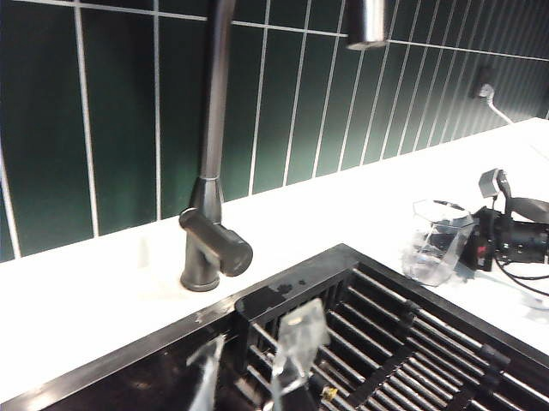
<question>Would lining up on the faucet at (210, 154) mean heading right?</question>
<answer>no</answer>
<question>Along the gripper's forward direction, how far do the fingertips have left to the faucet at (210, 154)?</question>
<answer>31.6 cm or so.</answer>
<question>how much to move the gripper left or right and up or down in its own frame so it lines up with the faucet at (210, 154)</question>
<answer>Move the gripper 6.8 cm to the left and 7.0 cm down.</answer>
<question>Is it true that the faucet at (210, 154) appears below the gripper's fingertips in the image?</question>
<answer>No.</answer>
